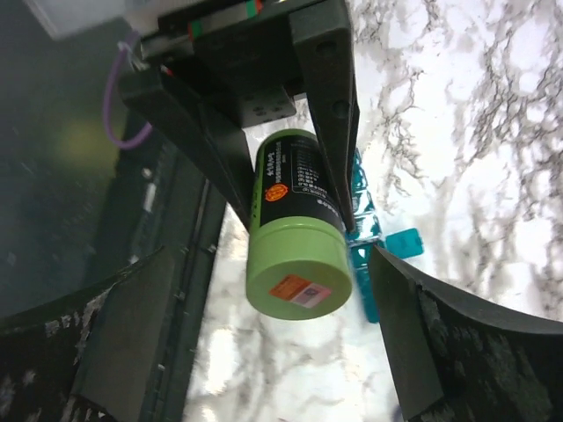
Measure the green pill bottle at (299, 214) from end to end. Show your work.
Real size ≈ 10.9 cm
Endpoints: (299, 130), (299, 319)
Apparent size = 319 - 130 = 189 px
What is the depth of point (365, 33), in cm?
46.7
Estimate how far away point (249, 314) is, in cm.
39.7
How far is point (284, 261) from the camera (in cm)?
14.4
